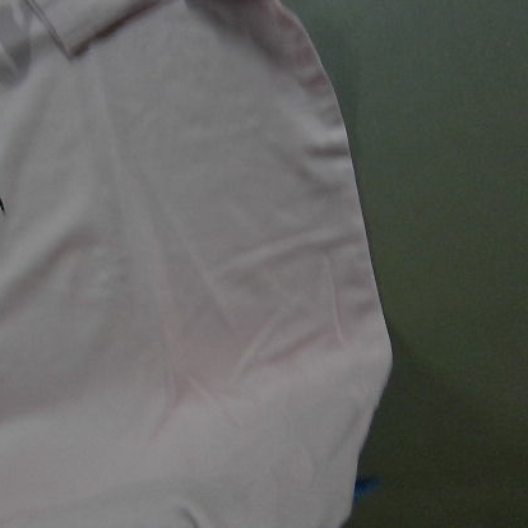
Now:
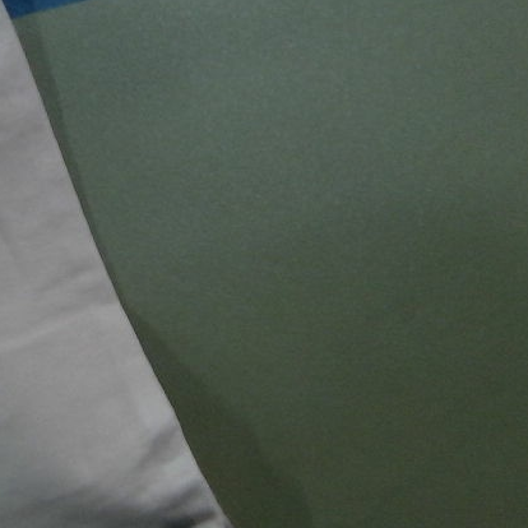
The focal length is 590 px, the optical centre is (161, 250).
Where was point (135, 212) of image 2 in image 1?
out of view
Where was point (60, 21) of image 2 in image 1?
out of view
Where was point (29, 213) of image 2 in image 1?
out of view
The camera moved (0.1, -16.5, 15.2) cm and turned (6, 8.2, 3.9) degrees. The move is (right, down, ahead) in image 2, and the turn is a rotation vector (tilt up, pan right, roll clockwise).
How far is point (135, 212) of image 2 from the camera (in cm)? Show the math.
Same point in image 1: out of view, so can't triangulate
Depth ≈ 16.4 cm
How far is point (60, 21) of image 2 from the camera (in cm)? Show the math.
Same point in image 1: out of view, so can't triangulate
Depth ≈ 16.8 cm
